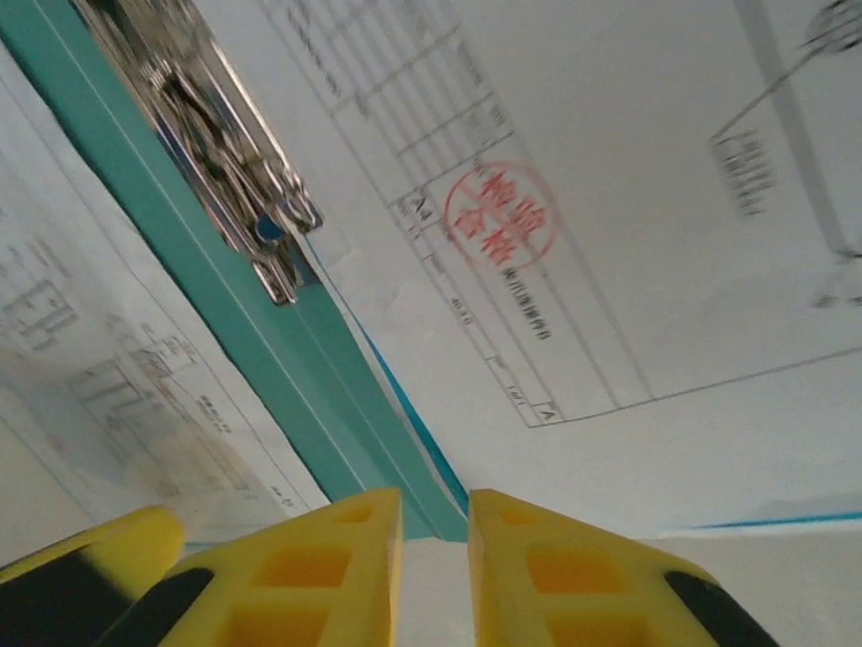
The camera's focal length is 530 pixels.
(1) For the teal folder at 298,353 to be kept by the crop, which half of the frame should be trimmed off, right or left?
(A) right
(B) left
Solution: A
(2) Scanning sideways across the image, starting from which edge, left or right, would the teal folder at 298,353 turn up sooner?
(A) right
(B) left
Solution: B
